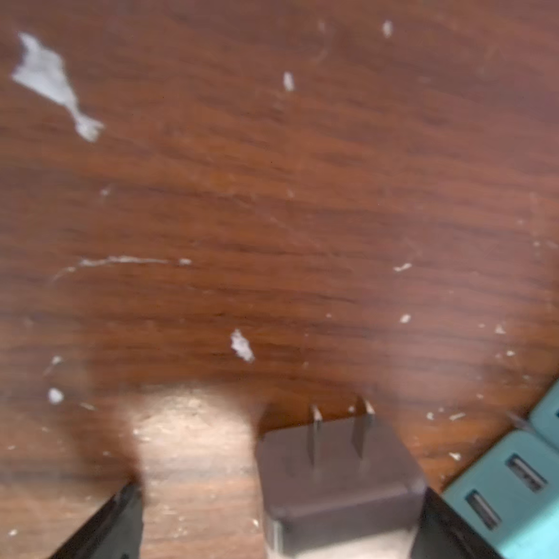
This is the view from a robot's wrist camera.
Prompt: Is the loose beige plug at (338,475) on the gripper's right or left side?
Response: right

